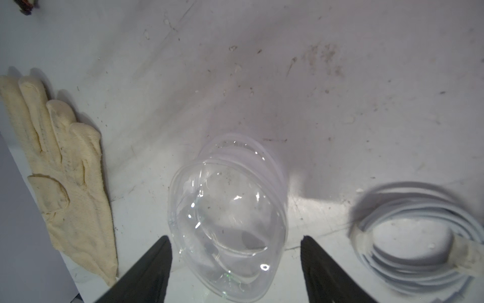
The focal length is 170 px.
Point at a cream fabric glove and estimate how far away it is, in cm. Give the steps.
Position in the image: (60, 168)
Edge pixels: (38, 79), (106, 284)
Size in the image = √((106 − 38)² + (284 − 79)²) = 216 px
Physical size ≈ 26.5 cm
Depth = focal length × physical size ÷ size in the image = 170 × 26.5 ÷ 216 = 20.9 cm
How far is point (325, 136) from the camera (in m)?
0.099
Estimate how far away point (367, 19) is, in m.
0.078
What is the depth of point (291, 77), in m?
0.096
